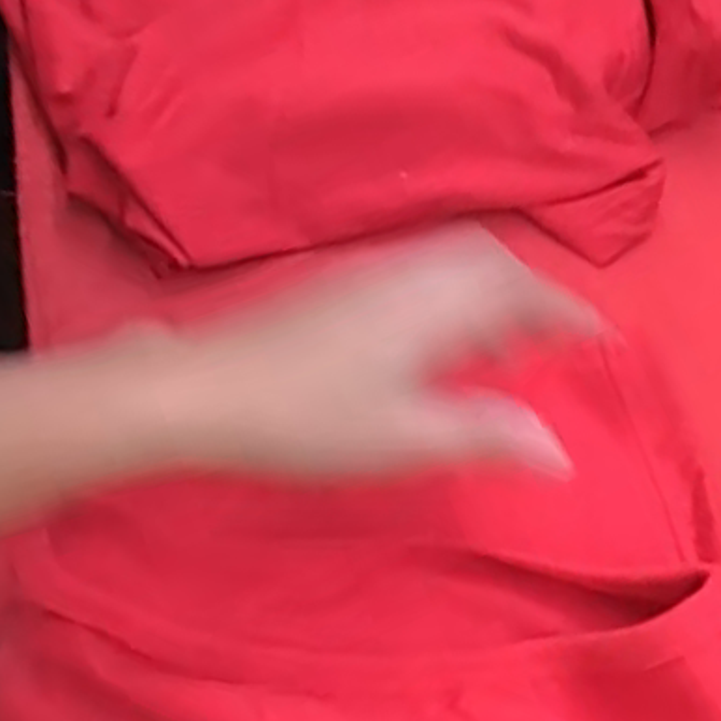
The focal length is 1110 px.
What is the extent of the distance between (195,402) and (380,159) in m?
0.194

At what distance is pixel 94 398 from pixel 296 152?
0.191 metres

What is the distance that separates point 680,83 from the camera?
0.518 metres

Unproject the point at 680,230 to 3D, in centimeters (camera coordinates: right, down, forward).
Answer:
(15.3, -6.2, 51.5)

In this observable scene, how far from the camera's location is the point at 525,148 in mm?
512

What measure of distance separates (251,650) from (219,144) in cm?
21.7

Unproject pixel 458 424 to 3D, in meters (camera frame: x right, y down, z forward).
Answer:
(0.033, 0.021, 0.370)

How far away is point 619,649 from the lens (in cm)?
39.0

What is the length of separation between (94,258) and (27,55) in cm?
12.3

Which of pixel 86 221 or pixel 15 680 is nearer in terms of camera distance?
pixel 15 680

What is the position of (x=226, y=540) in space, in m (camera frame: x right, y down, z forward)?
(-0.051, 0.070, 0.446)

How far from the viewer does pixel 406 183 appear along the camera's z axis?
513mm

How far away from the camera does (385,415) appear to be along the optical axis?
1.198ft

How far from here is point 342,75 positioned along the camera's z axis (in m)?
0.516

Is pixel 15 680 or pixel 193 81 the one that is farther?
pixel 193 81

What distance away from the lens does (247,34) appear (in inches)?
20.72

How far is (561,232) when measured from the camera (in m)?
0.513

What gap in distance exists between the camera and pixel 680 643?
0.371m

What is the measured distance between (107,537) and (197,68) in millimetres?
214

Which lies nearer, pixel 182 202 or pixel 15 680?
pixel 15 680

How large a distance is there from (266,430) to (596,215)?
0.222 metres
